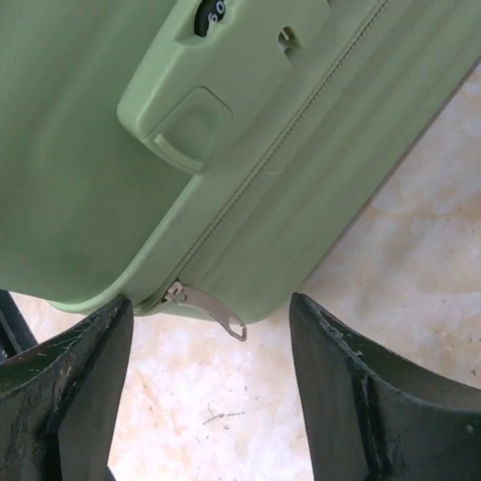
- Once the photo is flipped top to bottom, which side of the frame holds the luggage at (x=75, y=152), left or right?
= left
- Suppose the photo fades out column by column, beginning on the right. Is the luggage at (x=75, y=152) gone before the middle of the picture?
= no
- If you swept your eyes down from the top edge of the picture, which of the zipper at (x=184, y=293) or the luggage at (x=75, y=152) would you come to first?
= the luggage
